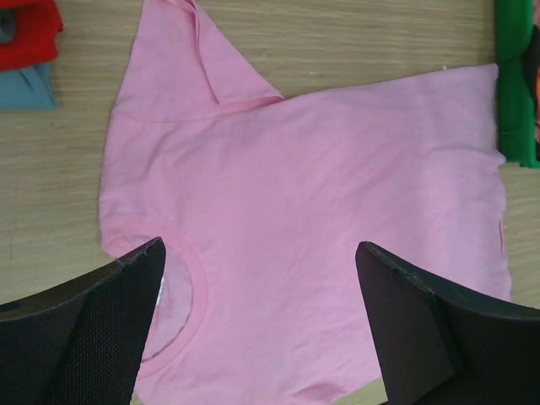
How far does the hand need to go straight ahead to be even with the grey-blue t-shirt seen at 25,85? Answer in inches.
About 8.5 inches.
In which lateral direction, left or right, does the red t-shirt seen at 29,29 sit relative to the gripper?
Left, judging by the image.
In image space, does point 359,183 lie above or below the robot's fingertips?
In the image, point 359,183 is above the robot's fingertips.
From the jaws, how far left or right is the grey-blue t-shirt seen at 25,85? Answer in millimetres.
My estimate is 236 millimetres left.
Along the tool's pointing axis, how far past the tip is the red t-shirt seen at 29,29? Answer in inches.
Approx. 9.0 inches.
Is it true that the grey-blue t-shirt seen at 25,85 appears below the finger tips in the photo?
No.
